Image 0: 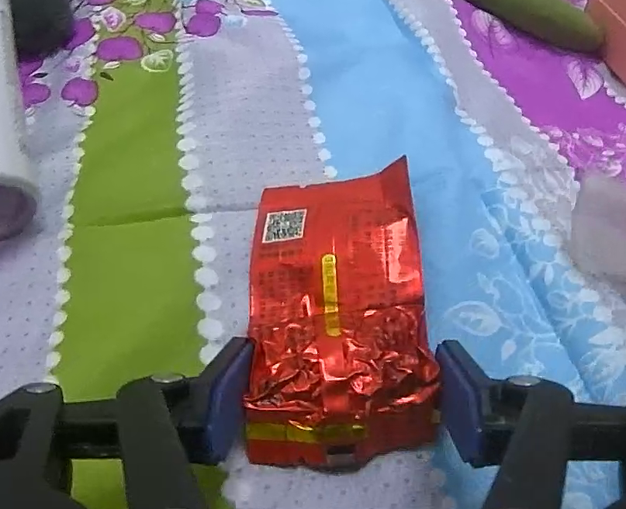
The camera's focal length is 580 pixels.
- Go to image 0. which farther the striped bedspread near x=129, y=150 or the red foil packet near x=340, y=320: The striped bedspread.
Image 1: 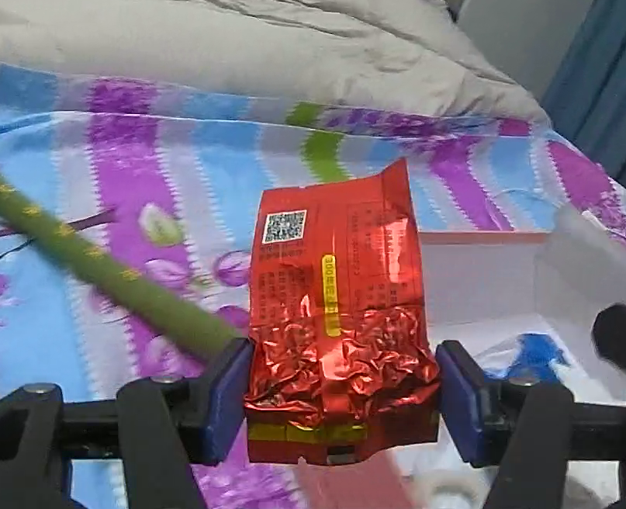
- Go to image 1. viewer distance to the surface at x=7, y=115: 56.3 cm.
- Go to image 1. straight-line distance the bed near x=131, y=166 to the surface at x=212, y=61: 18.3 cm.
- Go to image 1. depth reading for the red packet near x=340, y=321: 15.4 cm.
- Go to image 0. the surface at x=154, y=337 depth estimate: 17.2 cm.
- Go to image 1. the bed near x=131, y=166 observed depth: 58.5 cm.
